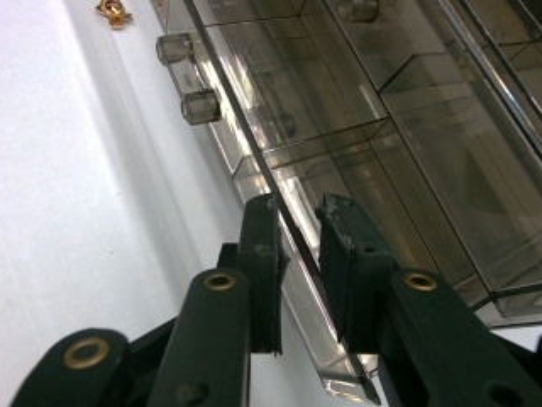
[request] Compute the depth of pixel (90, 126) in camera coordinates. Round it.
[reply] It's about 16 cm away.
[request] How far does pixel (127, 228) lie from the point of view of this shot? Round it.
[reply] Close to 15 cm.
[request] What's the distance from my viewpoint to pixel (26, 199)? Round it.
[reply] 14 cm or so.
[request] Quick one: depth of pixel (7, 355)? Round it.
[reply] Around 12 cm.
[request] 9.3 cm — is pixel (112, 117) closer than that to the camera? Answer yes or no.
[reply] no
